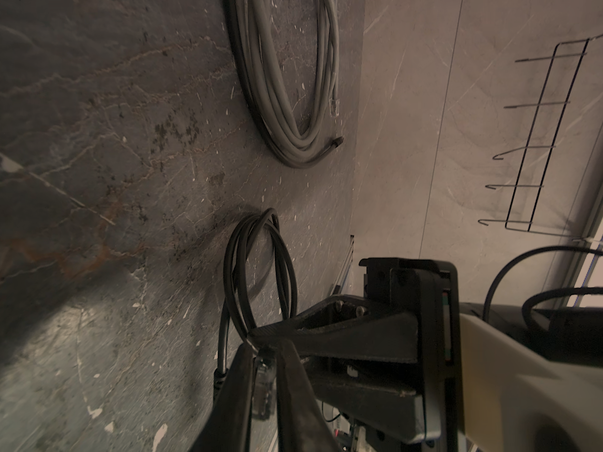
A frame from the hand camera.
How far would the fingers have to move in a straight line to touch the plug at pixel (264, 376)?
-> 1.6 cm
